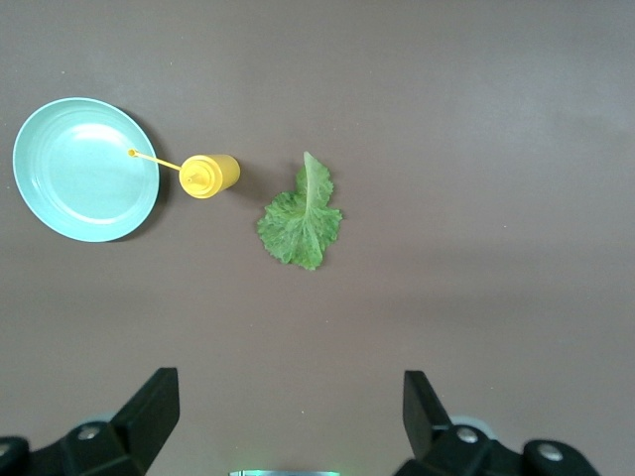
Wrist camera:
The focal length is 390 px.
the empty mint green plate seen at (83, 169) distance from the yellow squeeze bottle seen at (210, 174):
25.9 centimetres.
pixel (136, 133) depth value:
52.9 centimetres.
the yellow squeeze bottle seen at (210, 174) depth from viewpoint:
41.8 centimetres.
